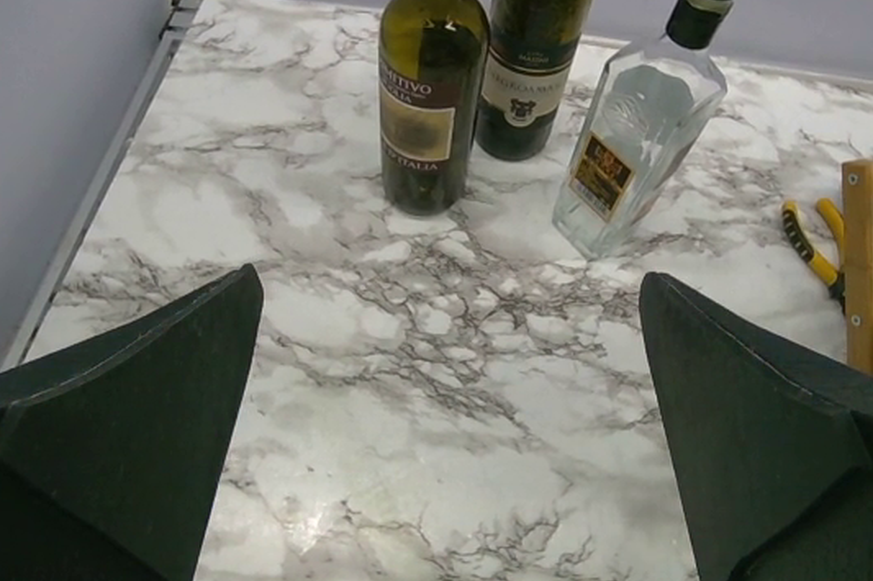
What distance is the label @ column 416, row 112 from the robot's fingertips, in centimetres? Reply in plain English. Answer: Measured from the fingertips, the label @ column 416, row 112 is 30.6 cm away.
What's the approach distance from the fingertips to the rack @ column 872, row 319, in centimetres? Reply in plain English. Answer: Along the gripper's pointing direction, the rack lies ahead of the fingertips by 14.3 cm.
Tell me the sideways distance I'd have to cover to line up with the rack. In centimetres, please. Reply in plain English. Answer: Centering the tool tip on the rack calls for a sideways translation of 28.2 cm to the right.
